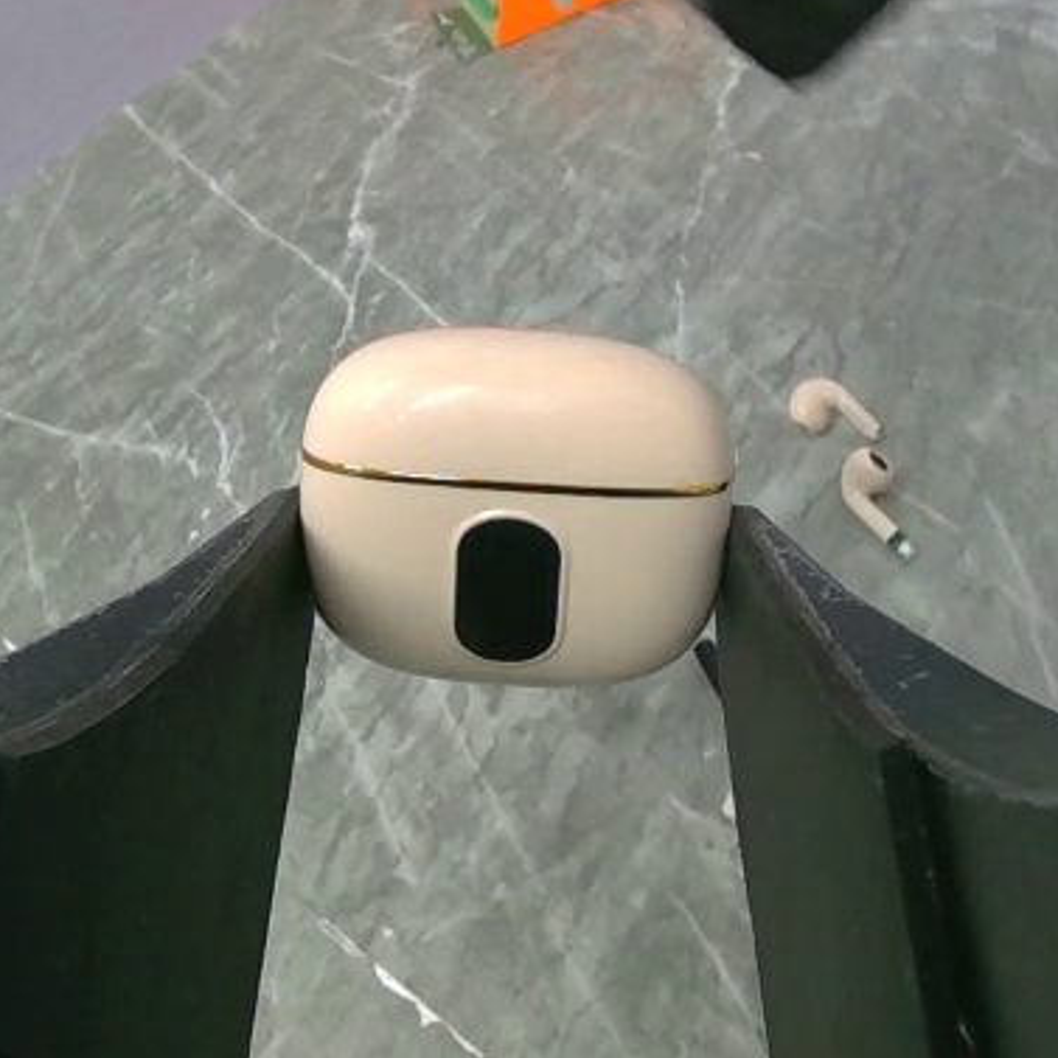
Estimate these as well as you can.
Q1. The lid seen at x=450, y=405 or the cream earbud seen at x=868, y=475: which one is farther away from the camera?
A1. The cream earbud lies farther out.

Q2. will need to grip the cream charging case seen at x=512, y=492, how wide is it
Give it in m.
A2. It measures about 0.051 m.

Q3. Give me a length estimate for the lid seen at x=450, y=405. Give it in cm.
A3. 4.9 cm, roughly.

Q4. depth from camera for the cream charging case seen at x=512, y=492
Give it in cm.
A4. Maybe 12.6 cm.

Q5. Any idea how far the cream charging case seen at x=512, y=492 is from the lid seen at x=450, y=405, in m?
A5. I'd say 0.012 m.

